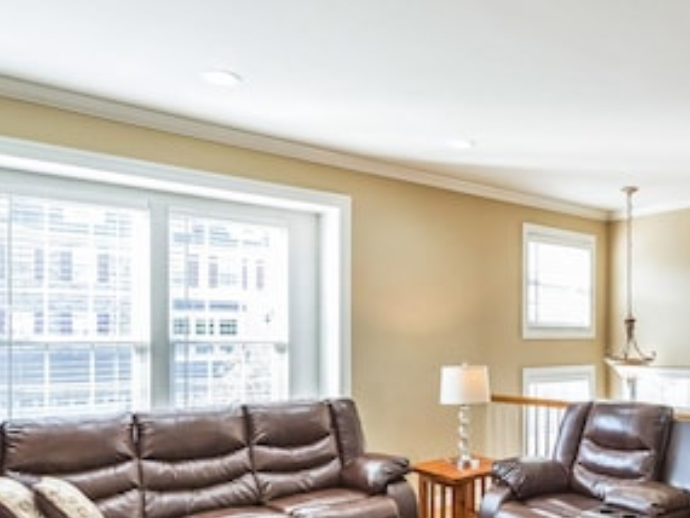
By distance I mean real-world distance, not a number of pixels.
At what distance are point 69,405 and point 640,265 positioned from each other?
4975 millimetres

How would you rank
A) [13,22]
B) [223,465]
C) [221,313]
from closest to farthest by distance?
[13,22] → [223,465] → [221,313]

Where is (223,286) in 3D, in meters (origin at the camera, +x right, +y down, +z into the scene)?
(-0.77, 0.22, 4.82)

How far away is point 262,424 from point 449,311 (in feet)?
6.37

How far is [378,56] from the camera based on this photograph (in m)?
3.23

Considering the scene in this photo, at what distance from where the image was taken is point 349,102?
3.88 m

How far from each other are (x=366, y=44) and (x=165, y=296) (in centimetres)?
228

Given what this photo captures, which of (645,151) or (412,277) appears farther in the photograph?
(412,277)

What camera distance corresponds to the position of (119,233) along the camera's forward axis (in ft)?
14.9

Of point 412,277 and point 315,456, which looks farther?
point 412,277

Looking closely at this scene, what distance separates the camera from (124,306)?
178 inches

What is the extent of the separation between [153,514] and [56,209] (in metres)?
1.88

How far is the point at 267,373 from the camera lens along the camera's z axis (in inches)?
194

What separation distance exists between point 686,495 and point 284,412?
2466mm

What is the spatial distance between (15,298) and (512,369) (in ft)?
12.1

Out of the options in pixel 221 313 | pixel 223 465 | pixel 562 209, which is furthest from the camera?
pixel 562 209

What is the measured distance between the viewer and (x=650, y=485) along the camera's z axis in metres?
3.06

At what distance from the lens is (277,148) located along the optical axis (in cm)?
474

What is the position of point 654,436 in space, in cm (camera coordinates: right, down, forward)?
(177, 102, 335)

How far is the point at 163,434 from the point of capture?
391cm

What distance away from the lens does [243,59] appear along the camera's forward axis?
3436 millimetres

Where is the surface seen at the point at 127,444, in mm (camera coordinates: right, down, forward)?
(-1138, 1034, 3835)

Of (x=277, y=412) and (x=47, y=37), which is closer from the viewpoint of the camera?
(x=47, y=37)
